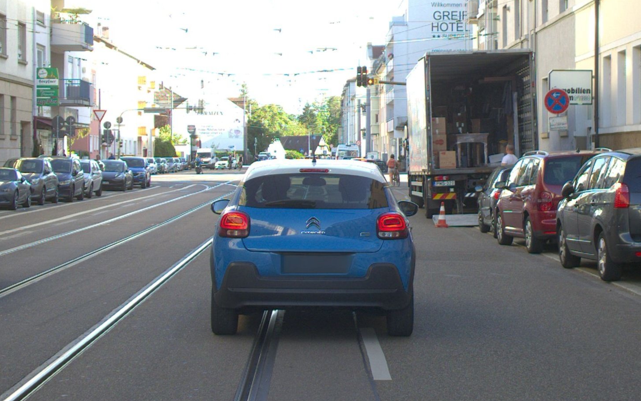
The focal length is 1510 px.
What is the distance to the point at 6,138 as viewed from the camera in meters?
59.3

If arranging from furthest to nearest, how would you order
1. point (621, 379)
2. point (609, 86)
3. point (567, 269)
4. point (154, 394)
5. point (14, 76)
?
point (14, 76)
point (609, 86)
point (567, 269)
point (621, 379)
point (154, 394)

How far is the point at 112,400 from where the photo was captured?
31.2ft

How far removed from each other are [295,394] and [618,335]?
431 cm

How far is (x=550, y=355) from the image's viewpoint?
11612 mm

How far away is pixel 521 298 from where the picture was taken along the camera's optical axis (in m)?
16.2

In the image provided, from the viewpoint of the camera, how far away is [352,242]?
11.9 meters

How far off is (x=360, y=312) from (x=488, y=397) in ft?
9.62

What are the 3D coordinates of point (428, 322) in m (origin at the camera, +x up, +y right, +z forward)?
(-1.10, 0.98, 13.70)

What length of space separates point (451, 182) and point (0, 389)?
26.8 m

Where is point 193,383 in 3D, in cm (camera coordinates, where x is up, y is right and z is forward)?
(-119, -83, 996)

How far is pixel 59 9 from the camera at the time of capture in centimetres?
7147

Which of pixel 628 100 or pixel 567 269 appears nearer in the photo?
pixel 567 269

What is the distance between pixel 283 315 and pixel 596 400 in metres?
3.75

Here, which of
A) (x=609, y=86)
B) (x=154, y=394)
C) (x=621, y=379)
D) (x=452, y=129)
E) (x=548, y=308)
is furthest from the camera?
(x=609, y=86)

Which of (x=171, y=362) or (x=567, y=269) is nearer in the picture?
(x=171, y=362)

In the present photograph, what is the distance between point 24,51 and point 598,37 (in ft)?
97.9

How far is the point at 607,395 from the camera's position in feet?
31.9

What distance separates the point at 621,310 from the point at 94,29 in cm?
5983

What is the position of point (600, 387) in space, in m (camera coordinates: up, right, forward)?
(-1.22, 1.85, 10.00)

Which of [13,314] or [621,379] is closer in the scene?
[621,379]

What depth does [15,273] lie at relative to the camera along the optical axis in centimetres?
1910

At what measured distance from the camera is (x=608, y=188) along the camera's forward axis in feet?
62.9
